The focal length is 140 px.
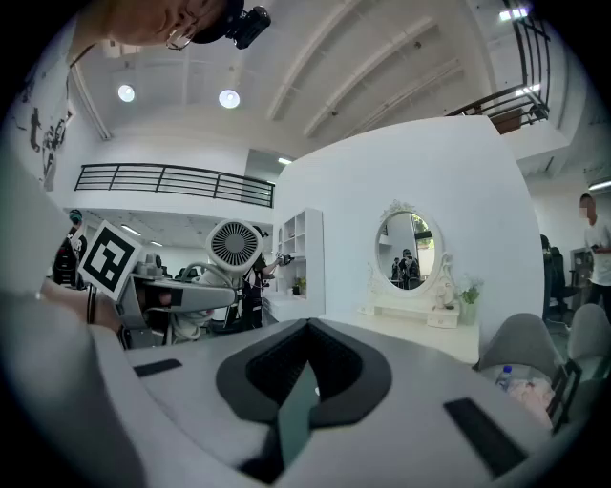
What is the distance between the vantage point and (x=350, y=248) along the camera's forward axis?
1.437 m

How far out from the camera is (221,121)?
3.777 meters

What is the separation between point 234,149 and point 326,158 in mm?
4195

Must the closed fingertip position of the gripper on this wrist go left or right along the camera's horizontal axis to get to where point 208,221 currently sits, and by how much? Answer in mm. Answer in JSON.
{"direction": "left", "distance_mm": 2774}

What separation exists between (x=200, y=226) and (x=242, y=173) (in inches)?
84.24

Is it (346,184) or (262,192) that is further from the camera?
(262,192)

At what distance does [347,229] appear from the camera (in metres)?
1.512

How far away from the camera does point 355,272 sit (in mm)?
1357

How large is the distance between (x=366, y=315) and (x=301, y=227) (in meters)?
1.321

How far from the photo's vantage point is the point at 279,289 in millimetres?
2492

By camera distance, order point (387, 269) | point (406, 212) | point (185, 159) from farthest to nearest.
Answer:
point (185, 159), point (387, 269), point (406, 212)

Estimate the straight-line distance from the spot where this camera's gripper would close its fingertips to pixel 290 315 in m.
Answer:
1.569

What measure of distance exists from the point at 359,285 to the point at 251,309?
4.265 feet

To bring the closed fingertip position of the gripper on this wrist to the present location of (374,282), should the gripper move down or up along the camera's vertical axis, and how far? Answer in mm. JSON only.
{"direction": "down", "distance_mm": 254}

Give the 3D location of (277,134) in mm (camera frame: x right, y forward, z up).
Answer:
(-1168, 4779, 4354)

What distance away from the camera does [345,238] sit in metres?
1.524

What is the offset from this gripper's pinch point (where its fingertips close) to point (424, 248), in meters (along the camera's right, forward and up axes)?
(0.824, 0.738, 0.034)

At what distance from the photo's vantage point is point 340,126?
14.502 ft

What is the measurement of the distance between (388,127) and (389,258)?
1.299m

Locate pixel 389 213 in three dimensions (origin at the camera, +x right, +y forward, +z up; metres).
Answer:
(0.647, 1.037, 0.258)

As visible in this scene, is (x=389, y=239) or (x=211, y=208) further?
(x=211, y=208)

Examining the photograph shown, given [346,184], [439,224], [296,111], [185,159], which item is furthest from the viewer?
[296,111]

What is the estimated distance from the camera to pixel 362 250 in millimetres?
1306

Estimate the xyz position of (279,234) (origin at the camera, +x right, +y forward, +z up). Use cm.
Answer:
(-53.1, 270.5, 20.3)

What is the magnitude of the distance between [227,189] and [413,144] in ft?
14.363

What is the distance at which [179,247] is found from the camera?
437.1 centimetres
